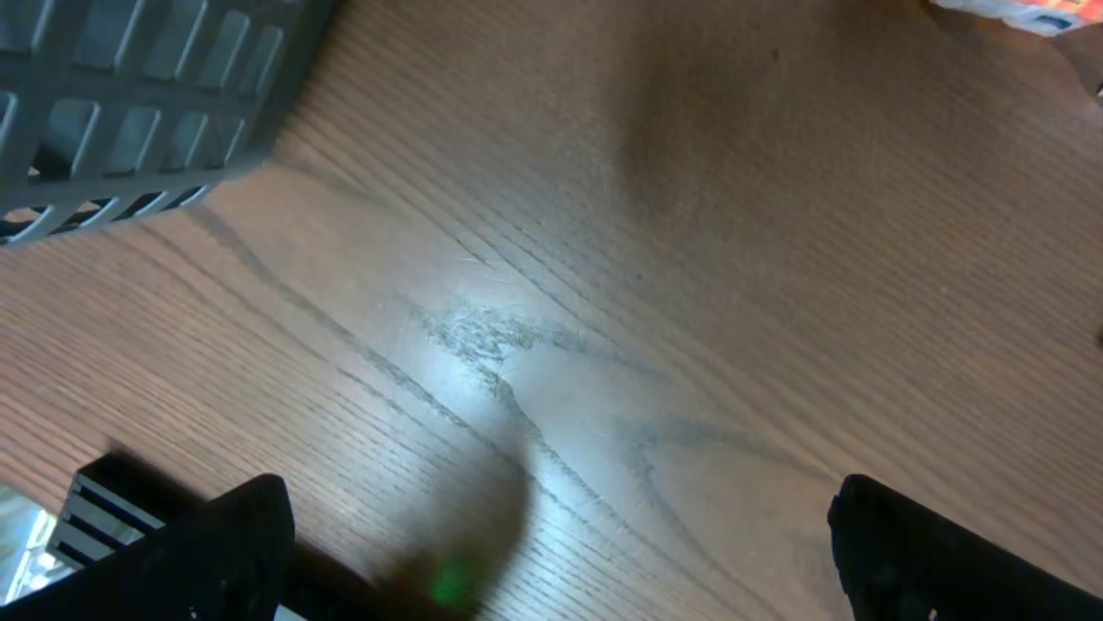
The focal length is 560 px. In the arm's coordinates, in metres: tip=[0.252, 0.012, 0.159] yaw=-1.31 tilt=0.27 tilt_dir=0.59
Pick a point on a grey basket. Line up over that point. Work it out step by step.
Grey basket: pixel (150, 83)
Spot straight below the gripper: (586, 313)
Error right in the image ≈ -0.122 m
Error up in the image ≈ 0.083 m
Image right, in the arm's axes = (cos(yaw), sin(yaw)) = (cos(-1.31), sin(-1.31)) = (0.258, -0.966)
Image up, in the arm's axes = (-sin(yaw), cos(yaw)) = (0.966, 0.258)
Move = error right · image right + error up · image up = -0.122 · (0.258, -0.966) + 0.083 · (0.966, 0.258) = (0.049, 0.139) m
Goal = tip + move = (0.252, 0.012) + (0.049, 0.139) = (0.301, 0.151) m
Distance to move = √(0.049² + 0.139²) = 0.147 m
Lined up already (within 0.02 m)? 0.147 ≥ 0.02, so no
